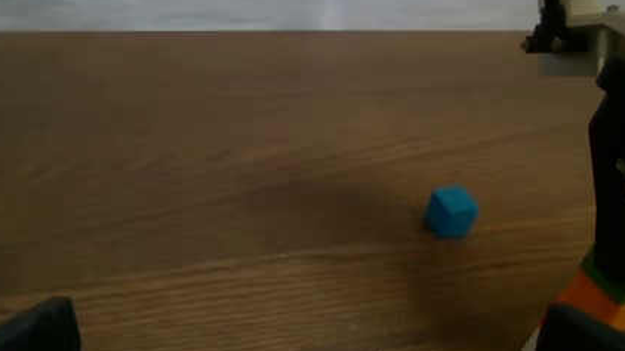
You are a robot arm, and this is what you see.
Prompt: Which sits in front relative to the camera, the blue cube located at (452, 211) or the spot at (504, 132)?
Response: the blue cube located at (452, 211)

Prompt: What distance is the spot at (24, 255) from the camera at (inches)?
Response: approximately 12.0 inches

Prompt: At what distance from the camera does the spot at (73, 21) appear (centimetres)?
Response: approximately 55.4 centimetres

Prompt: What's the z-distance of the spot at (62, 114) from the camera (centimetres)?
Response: approximately 42.7 centimetres

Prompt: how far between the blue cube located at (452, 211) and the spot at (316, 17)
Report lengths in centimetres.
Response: approximately 38.8 centimetres

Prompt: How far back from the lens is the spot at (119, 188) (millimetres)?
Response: approximately 362 millimetres

